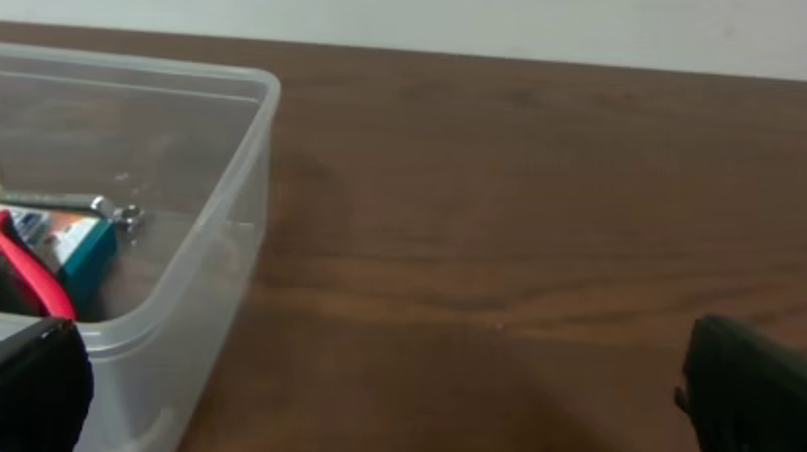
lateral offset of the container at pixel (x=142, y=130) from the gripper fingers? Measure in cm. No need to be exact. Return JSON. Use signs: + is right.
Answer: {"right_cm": -13}
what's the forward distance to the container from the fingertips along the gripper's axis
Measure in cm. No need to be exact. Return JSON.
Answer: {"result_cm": 25}
